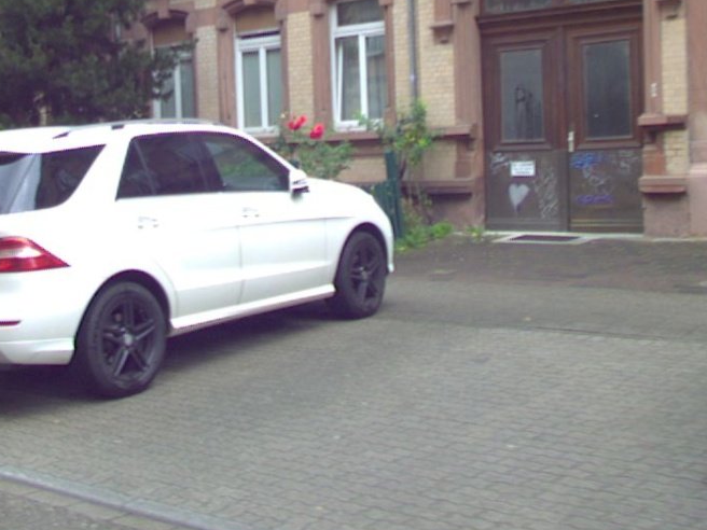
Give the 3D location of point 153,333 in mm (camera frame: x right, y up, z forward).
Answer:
(-1320, -439, 7007)

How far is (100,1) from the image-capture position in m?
15.5

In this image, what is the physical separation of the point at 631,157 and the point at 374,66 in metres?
4.28

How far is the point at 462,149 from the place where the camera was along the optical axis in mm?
15216

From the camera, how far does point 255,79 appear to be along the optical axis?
1763 cm

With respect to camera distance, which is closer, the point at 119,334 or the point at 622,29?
the point at 119,334

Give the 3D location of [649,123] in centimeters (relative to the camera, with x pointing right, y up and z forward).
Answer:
(356, 170, 1364)

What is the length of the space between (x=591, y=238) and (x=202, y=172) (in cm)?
777

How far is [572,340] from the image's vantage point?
805cm

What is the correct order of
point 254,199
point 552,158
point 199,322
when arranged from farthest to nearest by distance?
point 552,158
point 254,199
point 199,322

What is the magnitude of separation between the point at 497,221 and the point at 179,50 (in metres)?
5.83

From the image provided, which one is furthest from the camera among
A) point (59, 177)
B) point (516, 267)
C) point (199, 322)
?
point (516, 267)

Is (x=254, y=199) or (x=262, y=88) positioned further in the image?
(x=262, y=88)

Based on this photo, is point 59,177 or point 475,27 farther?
point 475,27

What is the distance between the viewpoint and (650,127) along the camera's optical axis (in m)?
13.7

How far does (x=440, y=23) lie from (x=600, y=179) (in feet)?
9.88

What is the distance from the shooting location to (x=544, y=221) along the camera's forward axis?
15.0 metres

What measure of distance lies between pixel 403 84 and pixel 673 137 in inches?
152

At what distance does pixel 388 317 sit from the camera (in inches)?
368

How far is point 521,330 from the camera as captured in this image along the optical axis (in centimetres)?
864

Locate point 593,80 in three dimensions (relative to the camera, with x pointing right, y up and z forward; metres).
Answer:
(3.10, 2.37, 14.51)

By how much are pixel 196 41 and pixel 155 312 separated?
11.0m

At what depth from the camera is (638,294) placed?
10.1 m
